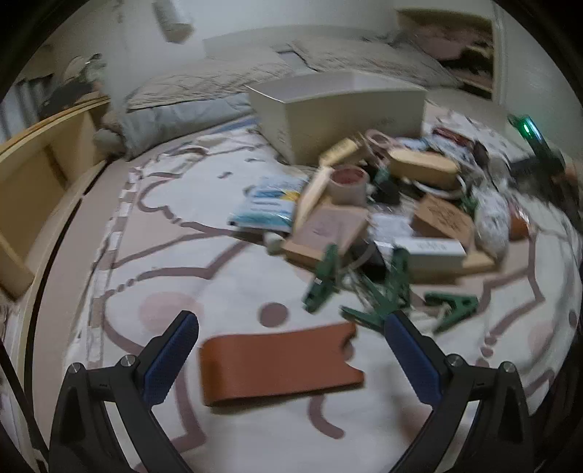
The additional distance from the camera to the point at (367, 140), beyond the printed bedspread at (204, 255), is 0.045 metres.
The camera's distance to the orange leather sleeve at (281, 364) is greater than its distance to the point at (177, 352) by 0.040 metres.
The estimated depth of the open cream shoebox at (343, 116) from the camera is 0.294 metres.
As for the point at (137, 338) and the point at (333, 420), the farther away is the point at (137, 338).
